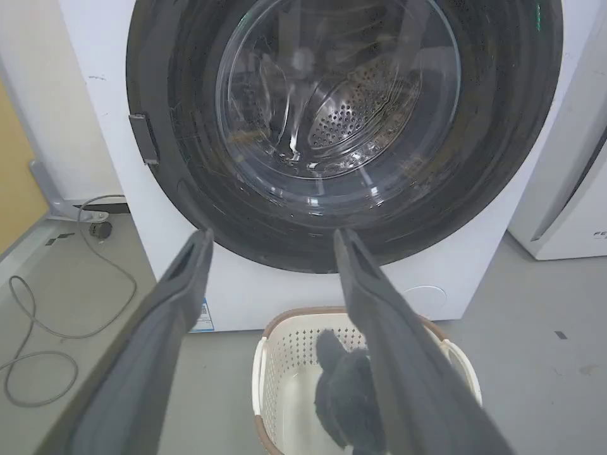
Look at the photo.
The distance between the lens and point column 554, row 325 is 72 cm.
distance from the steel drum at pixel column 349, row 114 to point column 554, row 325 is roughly 68 cm
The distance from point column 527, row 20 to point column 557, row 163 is 59 cm.
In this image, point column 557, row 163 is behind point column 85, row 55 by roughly 43 cm.
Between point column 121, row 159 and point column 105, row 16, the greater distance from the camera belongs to point column 121, row 159.
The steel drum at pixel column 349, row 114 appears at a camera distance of 45 cm.
